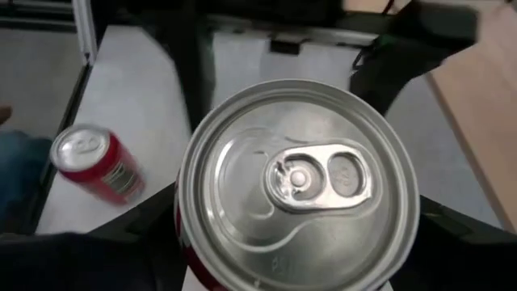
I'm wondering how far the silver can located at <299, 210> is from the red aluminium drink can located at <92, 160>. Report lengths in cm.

27.1 cm

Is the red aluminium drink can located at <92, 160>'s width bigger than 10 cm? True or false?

false

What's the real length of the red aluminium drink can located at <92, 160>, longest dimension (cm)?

12.0 cm

